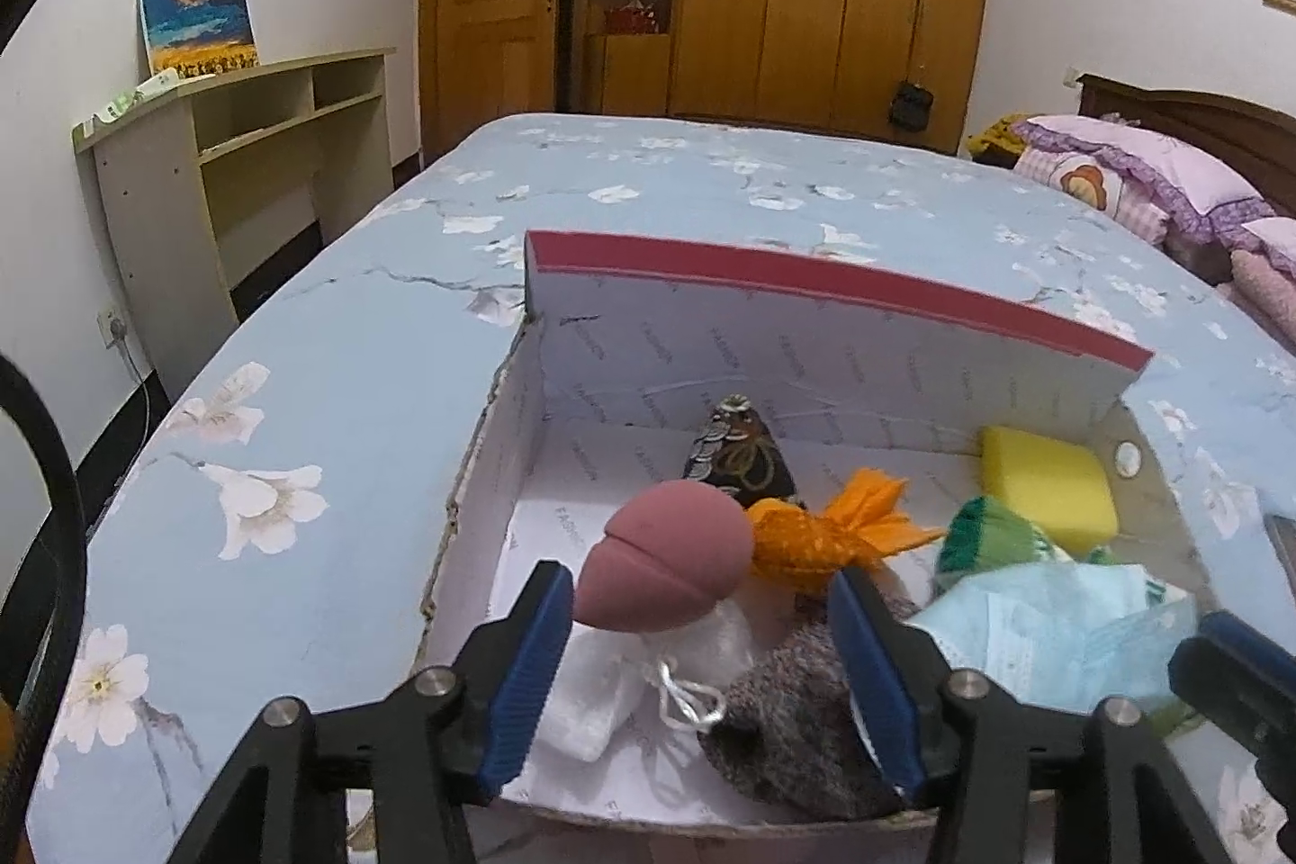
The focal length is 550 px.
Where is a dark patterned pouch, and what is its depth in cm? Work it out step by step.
Pixel: (743, 450)
Opposite edges: (702, 431), (790, 474)
Size in pixels = √((790 - 702)² + (474 - 431)²) = 98 px
Physical size ≈ 3.6 cm
Depth = focal length × physical size / size in pixels = 550 × 3.6 / 98 = 20.2 cm
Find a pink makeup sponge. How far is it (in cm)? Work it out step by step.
Pixel: (665, 570)
Opposite edges: (591, 549), (750, 569)
Size in pixels = √((750 - 591)² + (569 - 549)²) = 160 px
Physical size ≈ 4.1 cm
Depth = focal length × physical size / size in pixels = 550 × 4.1 / 160 = 14.1 cm
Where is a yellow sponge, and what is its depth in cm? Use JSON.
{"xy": [1043, 484], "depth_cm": 20.7}
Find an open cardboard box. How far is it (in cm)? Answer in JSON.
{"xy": [812, 293], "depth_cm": 19.1}
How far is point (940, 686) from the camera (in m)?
0.071
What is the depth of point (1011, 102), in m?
2.052
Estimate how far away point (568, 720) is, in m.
0.132
